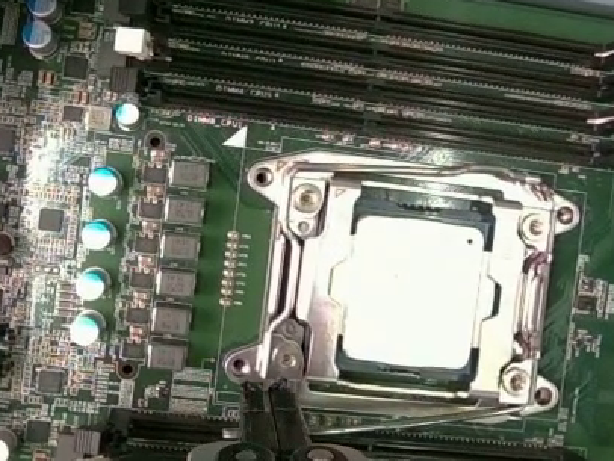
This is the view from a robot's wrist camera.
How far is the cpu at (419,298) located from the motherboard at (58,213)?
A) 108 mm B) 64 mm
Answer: A
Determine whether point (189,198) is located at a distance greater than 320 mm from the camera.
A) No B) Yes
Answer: A
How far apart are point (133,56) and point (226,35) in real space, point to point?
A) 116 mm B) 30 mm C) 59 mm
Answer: B
